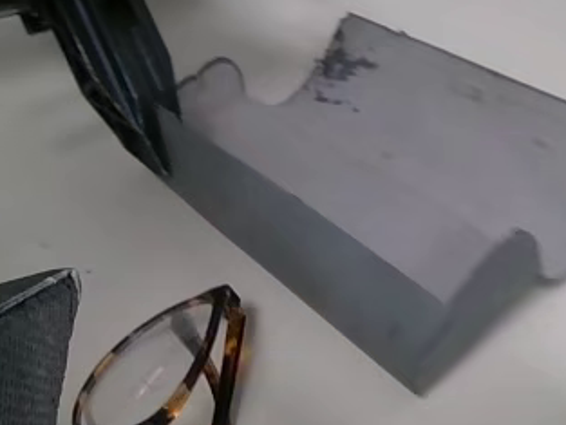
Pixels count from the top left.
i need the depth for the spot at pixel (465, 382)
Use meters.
From the viewpoint of this photo, the spot at pixel (465, 382) is 0.206 m away.
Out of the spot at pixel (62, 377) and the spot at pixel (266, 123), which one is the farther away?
Of the spot at pixel (62, 377) and the spot at pixel (266, 123), the one with the larger depth is the spot at pixel (266, 123).
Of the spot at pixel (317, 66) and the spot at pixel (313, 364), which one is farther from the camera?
Of the two, the spot at pixel (313, 364) and the spot at pixel (317, 66), the farther is the spot at pixel (317, 66).
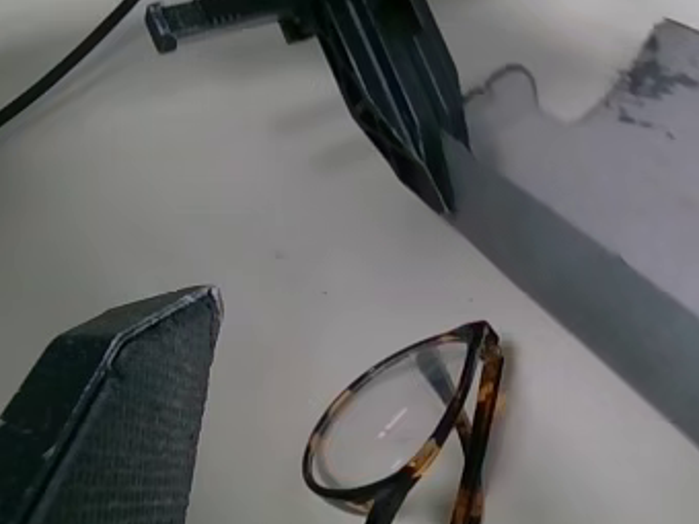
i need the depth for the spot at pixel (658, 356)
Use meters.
From the viewpoint of this photo, the spot at pixel (658, 356) is 0.208 m away.
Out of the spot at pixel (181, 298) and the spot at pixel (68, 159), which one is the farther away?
Of the spot at pixel (181, 298) and the spot at pixel (68, 159), the one with the larger depth is the spot at pixel (68, 159).
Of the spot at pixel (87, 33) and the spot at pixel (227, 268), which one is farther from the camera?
Of the two, the spot at pixel (227, 268) and the spot at pixel (87, 33), the farther is the spot at pixel (87, 33).
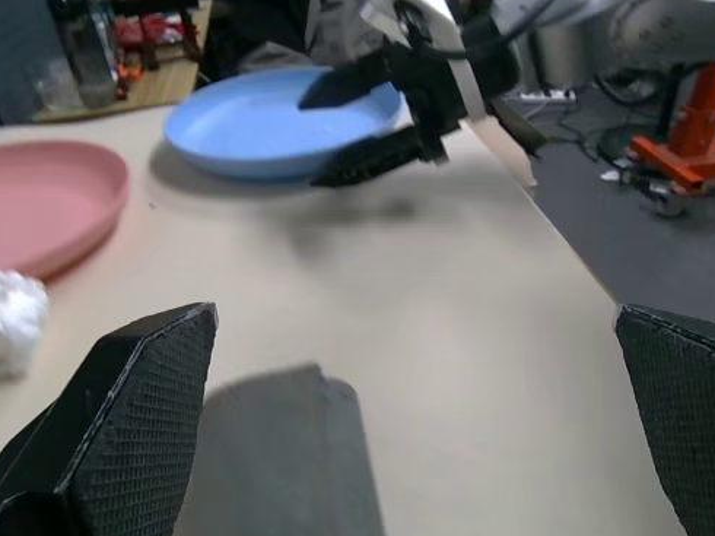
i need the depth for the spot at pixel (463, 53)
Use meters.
From the viewpoint of this photo, the spot at pixel (463, 53) is 0.314 m away.
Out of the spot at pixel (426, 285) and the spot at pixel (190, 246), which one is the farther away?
Of the spot at pixel (426, 285) and the spot at pixel (190, 246), the one with the larger depth is the spot at pixel (190, 246).
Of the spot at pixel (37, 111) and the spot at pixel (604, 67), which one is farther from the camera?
Of the two, the spot at pixel (604, 67) and the spot at pixel (37, 111), the farther is the spot at pixel (37, 111).
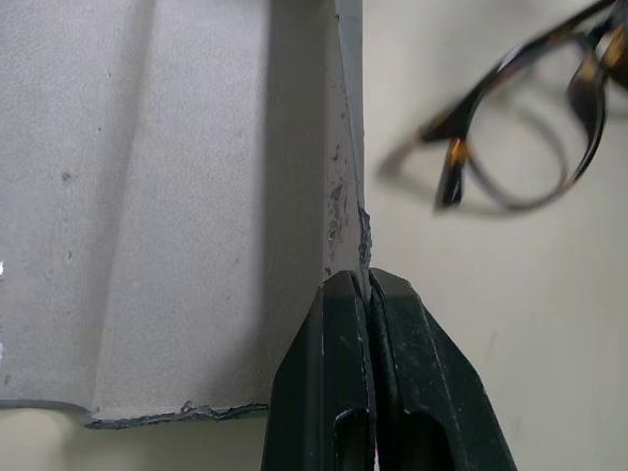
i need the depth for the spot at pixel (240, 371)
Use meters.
From the viewpoint of this photo, the spot at pixel (240, 371) is 0.107 m away.
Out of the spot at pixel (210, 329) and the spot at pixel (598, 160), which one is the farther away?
Of the spot at pixel (210, 329) and the spot at pixel (598, 160), the one with the larger depth is the spot at pixel (598, 160).
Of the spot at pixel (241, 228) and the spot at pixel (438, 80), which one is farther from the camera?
Of the two, the spot at pixel (438, 80) and the spot at pixel (241, 228), the farther is the spot at pixel (438, 80).
